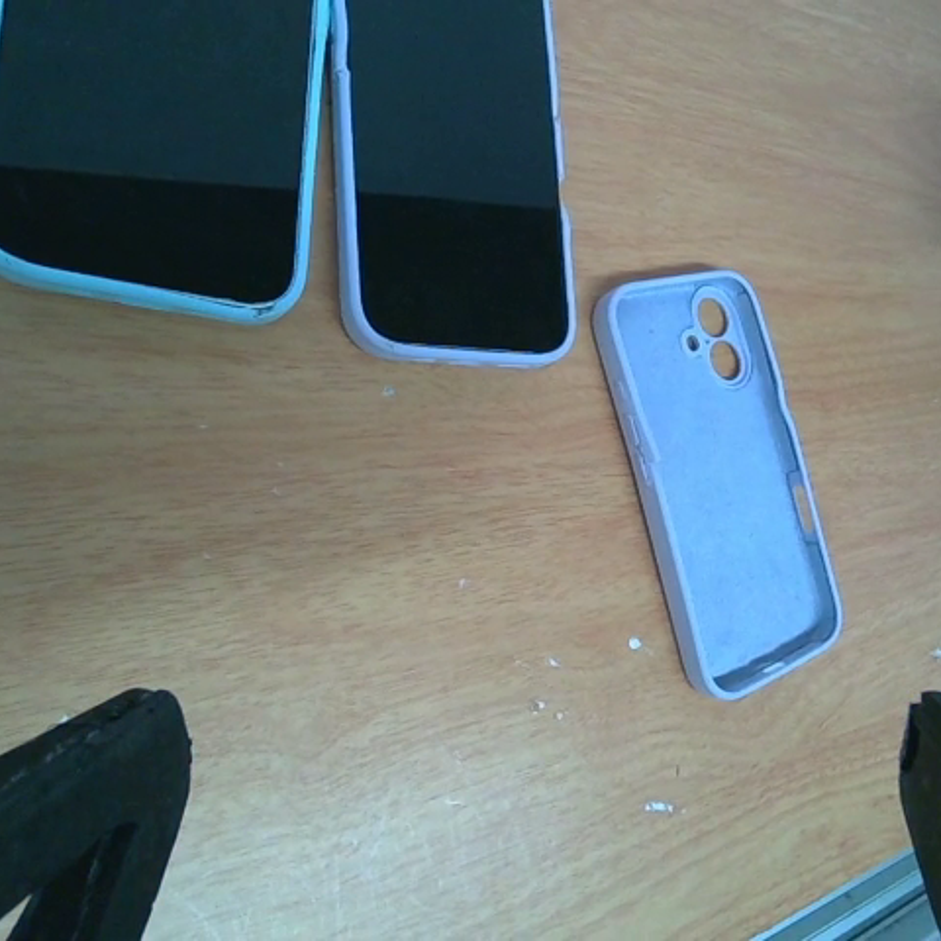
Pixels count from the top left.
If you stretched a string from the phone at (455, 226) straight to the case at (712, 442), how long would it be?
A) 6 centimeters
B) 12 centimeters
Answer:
B) 12 centimeters
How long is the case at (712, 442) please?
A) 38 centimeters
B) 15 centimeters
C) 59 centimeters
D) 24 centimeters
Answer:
B) 15 centimeters
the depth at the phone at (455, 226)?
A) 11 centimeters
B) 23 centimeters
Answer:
B) 23 centimeters
